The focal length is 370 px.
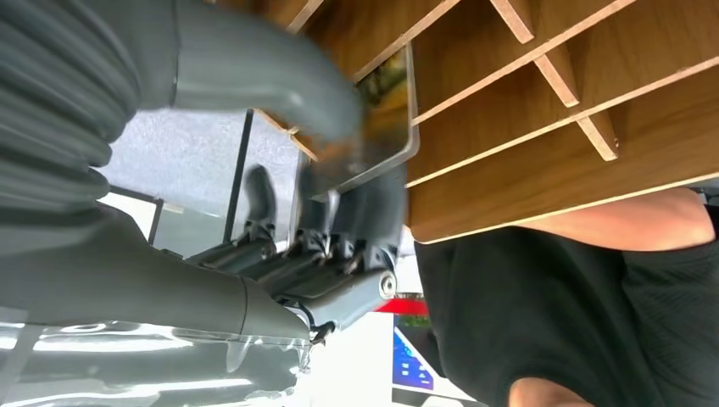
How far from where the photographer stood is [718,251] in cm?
36.5

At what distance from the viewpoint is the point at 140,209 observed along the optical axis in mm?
2587

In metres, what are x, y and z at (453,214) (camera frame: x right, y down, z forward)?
(0.039, 0.003, 0.151)

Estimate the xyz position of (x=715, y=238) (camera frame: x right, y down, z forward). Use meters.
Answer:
(0.368, 0.031, 0.373)

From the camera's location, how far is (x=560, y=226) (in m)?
0.410

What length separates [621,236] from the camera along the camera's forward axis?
0.396m

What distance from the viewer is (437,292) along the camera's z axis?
703 millimetres

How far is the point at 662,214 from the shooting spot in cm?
38.2

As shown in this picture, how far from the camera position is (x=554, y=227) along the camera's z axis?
41.3cm

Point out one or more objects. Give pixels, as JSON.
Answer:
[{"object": "card", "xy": [385, 111]}]

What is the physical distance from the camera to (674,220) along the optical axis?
1.247 ft
